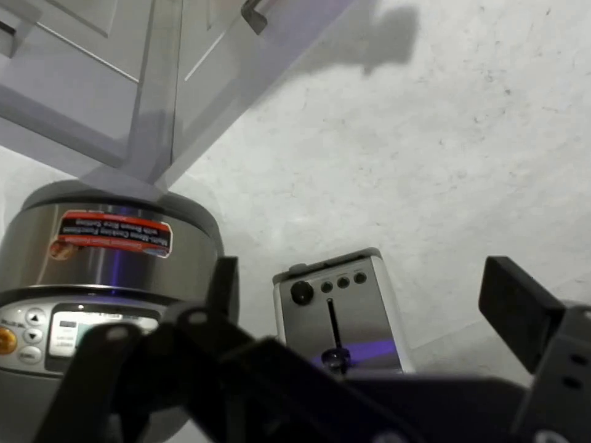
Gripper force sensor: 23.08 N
Question: I'd like the distance from the camera to the spot at pixel (336, 358). Report lengths in cm.
Answer: Roughly 52.2 cm.

Question: What's the distance to the toaster at pixel (301, 320) from the camera position, in cm?
Answer: 56.5 cm or so.

Question: Identify whichever of the spot at (371, 98) and the spot at (583, 187) lies farther from the camera.
Answer: The spot at (583, 187), by depth.

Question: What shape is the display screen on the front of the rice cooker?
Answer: Rectangular

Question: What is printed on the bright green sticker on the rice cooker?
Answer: The sticker is red, not green

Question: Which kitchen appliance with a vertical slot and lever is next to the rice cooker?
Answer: Toaster

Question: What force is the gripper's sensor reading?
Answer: 23.08 N

Question: At what distance from the camera does the spot at (321, 328) appear, in cm?
Answer: Depth: 55.1 cm.

